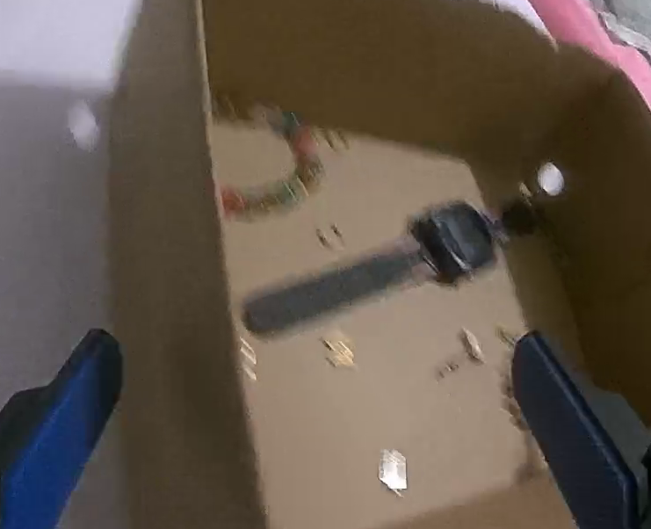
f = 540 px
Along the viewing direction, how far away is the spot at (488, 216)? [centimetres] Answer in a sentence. The depth of the spot at (488, 216) is 33.4cm.
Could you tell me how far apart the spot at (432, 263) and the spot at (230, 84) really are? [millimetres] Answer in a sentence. In the real scene, the spot at (432, 263) and the spot at (230, 84) are separated by 140mm, point to point.
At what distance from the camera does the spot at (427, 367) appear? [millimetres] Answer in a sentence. The distance between the lens and the spot at (427, 367) is 262mm.
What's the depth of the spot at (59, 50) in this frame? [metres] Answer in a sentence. The z-distance from the camera to the spot at (59, 50) is 0.229m.
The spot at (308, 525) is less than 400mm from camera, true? Yes
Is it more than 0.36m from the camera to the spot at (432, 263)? No
